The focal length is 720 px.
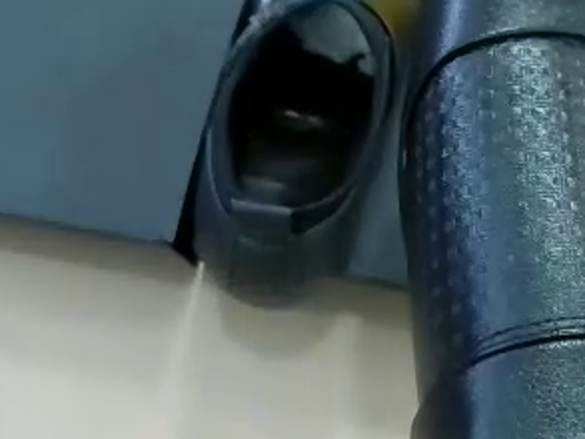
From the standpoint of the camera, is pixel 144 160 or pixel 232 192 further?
pixel 144 160

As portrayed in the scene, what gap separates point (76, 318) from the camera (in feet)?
1.415

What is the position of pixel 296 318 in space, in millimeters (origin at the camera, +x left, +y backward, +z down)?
(-2, -435, 59)

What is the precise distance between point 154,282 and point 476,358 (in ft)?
1.135

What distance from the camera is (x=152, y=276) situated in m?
0.447

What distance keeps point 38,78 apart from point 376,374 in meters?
0.271

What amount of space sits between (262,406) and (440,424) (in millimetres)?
297

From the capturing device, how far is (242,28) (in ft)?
1.436

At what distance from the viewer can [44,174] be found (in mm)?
402

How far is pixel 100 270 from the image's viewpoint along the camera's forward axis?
44.9 centimetres

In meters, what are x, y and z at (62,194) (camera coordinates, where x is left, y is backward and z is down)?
(0.130, -0.398, -0.017)

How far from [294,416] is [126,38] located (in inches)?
9.62

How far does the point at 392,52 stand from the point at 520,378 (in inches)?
9.22

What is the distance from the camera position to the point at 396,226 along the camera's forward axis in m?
0.388

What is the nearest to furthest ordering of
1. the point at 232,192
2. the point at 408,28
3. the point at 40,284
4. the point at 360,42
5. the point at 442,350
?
the point at 442,350, the point at 232,192, the point at 360,42, the point at 408,28, the point at 40,284

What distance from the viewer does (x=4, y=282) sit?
44.4cm

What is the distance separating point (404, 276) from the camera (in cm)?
38.3

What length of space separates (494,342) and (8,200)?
1.130 feet

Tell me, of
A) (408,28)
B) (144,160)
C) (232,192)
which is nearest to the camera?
(232,192)

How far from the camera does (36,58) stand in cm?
42.5

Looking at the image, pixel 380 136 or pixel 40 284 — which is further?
pixel 40 284

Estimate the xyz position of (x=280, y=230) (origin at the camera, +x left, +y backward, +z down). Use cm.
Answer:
(0.5, -28.9, 0.4)
